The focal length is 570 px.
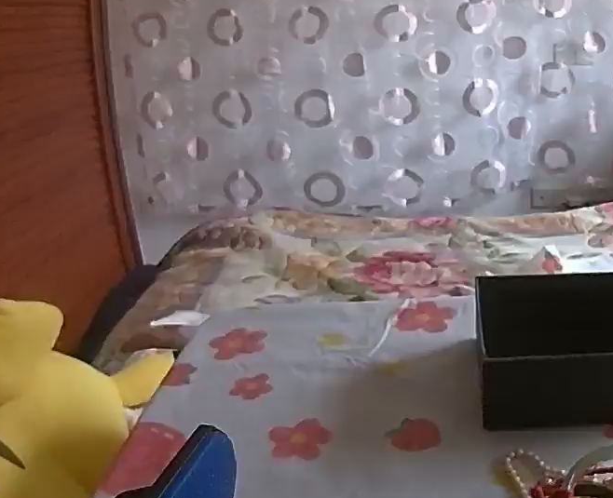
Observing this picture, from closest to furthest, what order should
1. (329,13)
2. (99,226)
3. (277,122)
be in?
(99,226)
(329,13)
(277,122)

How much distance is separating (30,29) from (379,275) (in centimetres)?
90.7

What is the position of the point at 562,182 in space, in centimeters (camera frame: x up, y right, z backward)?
(27.5, 101.8, -213.4)

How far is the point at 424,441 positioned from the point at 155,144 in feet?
6.990

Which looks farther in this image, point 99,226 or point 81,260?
point 99,226

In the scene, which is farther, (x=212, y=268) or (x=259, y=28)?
(x=259, y=28)

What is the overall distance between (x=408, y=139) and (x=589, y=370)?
6.343 feet

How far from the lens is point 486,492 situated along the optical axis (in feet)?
0.982

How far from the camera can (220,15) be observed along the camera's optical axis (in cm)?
208.4

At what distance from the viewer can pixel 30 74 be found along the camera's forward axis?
984mm

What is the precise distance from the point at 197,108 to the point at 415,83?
864 mm

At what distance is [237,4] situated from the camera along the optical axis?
206.2cm

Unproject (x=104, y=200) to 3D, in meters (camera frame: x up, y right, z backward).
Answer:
(0.114, -0.488, -1.309)

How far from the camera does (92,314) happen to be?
1208mm

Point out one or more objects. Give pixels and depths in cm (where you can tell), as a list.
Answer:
- yellow striped plush toy (2, 432): 57.0 cm
- square black cardboard box (576, 348)

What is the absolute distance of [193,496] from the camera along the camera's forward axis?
9.7 cm

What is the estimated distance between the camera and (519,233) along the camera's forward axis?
1377 millimetres

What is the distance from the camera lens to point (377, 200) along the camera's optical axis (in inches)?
89.45
